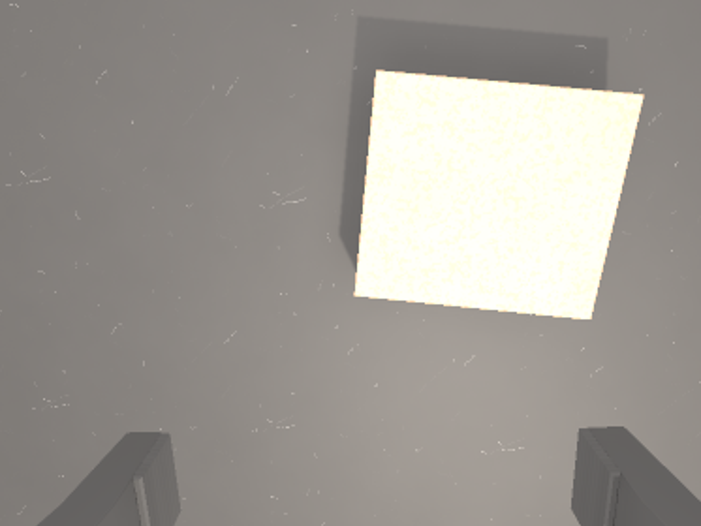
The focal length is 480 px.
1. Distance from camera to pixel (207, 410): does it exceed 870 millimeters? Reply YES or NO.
NO
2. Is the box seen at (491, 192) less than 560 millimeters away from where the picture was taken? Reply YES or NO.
YES
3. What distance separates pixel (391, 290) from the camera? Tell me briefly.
Depth: 316 millimeters.
